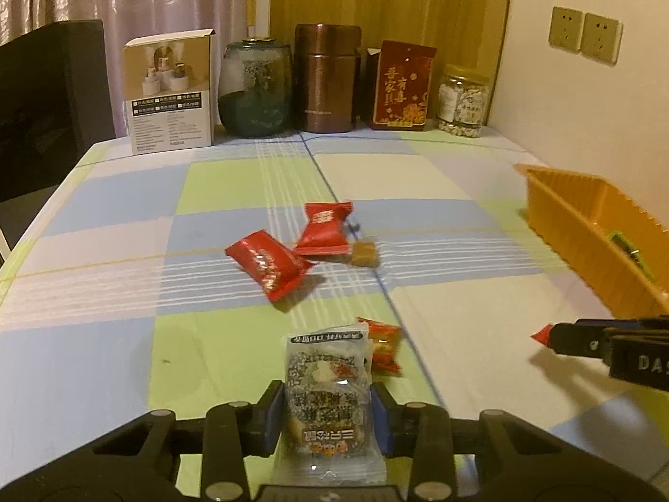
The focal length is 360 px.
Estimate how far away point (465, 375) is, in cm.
22.0
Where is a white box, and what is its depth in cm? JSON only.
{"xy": [167, 70], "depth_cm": 38.9}
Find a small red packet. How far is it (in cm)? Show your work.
Pixel: (267, 262)
Edge pixels: (251, 277), (284, 246)
Size in pixels = sqrt((284 - 251)**2 + (277 - 246)**2) = 45 px
True size ~ 3.4 cm
Depth = focal length * true size / size in pixels = 360 * 3.4 / 45 = 27.2 cm
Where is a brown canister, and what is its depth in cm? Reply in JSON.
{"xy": [326, 50], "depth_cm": 45.9}
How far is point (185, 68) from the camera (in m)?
0.395
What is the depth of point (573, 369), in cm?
22.2
